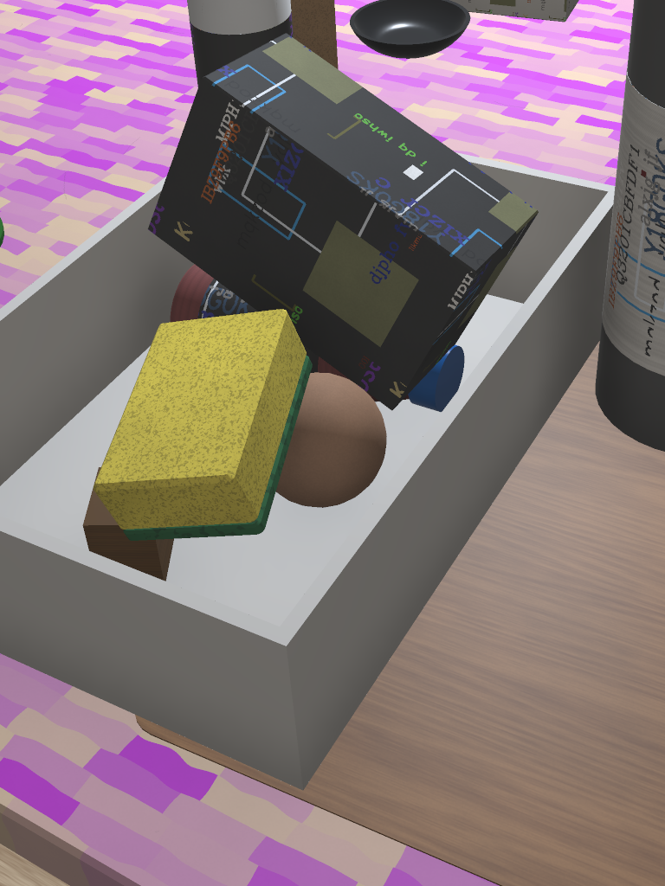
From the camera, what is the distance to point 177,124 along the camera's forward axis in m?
0.821

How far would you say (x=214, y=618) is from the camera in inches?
15.79

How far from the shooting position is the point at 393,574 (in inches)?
18.01

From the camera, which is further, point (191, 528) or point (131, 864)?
point (191, 528)

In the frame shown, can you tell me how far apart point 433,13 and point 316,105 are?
44.7 centimetres

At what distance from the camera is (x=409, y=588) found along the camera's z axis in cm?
47.8

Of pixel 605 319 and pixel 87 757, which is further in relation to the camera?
pixel 605 319

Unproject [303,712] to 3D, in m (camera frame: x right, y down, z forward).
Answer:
(-0.009, 0.087, 0.419)

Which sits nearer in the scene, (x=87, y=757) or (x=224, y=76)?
(x=87, y=757)

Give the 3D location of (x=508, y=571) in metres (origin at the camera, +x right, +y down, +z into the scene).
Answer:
(0.070, 0.051, 0.511)

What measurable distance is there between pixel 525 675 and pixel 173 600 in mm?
141

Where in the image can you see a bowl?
(409,26)

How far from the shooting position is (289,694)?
15.99 inches

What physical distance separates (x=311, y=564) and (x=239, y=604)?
34mm

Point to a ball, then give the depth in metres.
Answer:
[332, 444], 0.504 metres

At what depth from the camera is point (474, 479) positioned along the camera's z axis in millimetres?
509

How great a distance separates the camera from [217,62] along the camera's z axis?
73.0 cm

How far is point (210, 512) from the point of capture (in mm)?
461

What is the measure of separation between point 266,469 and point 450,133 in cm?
39.0
